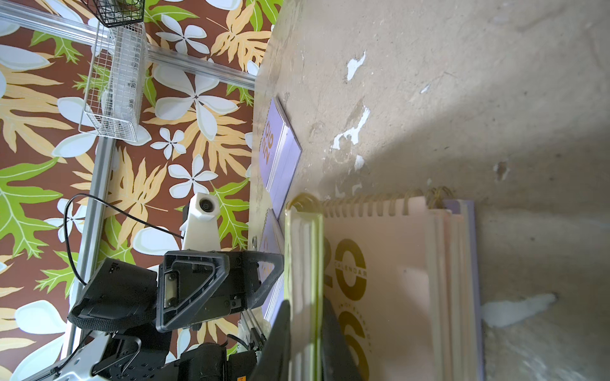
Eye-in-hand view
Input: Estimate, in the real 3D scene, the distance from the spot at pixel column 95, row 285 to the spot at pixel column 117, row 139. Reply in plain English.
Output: The distance of the spot at pixel column 95, row 285 from the spot at pixel column 117, row 139 is about 559 millimeters.
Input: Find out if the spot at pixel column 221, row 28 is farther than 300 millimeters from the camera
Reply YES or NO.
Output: YES
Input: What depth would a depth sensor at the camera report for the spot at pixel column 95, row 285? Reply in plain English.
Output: The camera is separated from the spot at pixel column 95, row 285 by 249 millimeters.
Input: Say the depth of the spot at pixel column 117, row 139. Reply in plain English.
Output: From the lens, the spot at pixel column 117, row 139 is about 640 millimeters away.
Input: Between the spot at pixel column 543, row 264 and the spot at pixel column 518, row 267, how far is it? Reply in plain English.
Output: The Euclidean distance from the spot at pixel column 518, row 267 to the spot at pixel column 543, row 264 measures 9 millimeters.
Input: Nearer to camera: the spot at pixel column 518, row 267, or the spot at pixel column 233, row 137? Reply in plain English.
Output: Of the spot at pixel column 233, row 137 and the spot at pixel column 518, row 267, the one nearer the lens is the spot at pixel column 518, row 267.
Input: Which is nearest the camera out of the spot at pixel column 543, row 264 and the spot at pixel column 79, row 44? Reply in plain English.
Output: From the camera's viewpoint, the closer of the spot at pixel column 543, row 264 and the spot at pixel column 79, row 44 is the spot at pixel column 543, row 264.
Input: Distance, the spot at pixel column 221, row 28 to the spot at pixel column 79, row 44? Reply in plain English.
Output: Going straight from the spot at pixel column 221, row 28 to the spot at pixel column 79, row 44 covers 424 millimeters.
